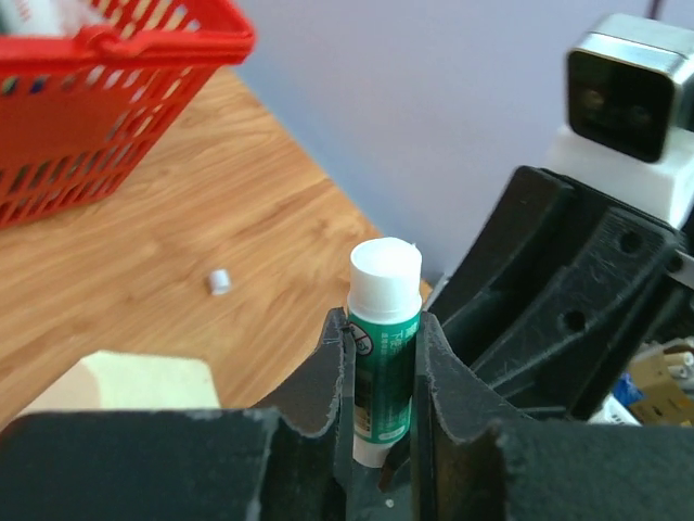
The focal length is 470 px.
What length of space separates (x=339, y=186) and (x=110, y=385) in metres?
0.54

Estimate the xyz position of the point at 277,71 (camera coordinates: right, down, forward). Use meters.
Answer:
(-0.117, -0.323, 0.816)

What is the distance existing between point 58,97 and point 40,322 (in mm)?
197

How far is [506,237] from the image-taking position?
0.564ft

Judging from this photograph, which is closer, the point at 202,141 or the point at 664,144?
the point at 664,144

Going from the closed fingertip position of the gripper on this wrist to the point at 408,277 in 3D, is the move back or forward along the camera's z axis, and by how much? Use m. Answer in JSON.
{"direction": "back", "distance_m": 0.036}

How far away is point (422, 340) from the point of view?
11.7 cm

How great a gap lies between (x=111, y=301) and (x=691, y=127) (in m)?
0.46

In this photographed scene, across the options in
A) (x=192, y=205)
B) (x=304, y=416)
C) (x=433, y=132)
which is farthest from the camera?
(x=433, y=132)

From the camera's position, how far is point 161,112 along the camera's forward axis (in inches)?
16.19

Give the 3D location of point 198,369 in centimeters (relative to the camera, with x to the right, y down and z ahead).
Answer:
(-14.1, 10.5, 46.5)

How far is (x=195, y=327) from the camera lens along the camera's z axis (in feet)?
1.62

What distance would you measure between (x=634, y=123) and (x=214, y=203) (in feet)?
1.71

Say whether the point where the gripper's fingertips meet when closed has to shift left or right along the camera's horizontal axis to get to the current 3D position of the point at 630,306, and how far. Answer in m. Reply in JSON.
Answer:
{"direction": "right", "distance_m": 0.082}

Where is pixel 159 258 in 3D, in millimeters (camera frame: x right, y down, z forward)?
(-194, -2, 511)

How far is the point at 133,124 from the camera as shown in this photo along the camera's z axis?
403 mm

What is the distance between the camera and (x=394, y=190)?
817mm

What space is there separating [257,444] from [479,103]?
73.8 centimetres

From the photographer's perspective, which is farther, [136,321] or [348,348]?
[136,321]

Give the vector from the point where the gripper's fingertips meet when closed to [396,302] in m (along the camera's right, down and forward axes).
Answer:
(-0.001, -0.009, -0.035)

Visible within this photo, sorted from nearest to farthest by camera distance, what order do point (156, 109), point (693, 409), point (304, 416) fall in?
1. point (304, 416)
2. point (156, 109)
3. point (693, 409)

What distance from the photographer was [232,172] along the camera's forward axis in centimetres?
65.7

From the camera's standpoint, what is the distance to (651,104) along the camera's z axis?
0.15m

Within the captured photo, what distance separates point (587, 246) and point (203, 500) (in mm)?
155

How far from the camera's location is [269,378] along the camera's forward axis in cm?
51.0

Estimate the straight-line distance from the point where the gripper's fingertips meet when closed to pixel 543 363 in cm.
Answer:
6.3

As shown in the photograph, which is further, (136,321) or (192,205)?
(192,205)
